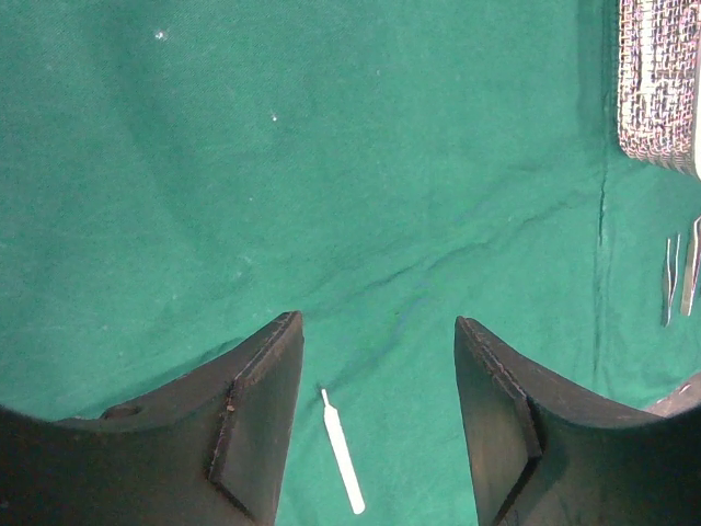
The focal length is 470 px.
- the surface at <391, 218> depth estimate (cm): 28.9
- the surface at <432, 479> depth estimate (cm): 38.4
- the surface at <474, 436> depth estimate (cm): 11.0
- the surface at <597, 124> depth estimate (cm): 33.7
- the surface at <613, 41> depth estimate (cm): 31.8
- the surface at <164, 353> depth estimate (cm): 25.7
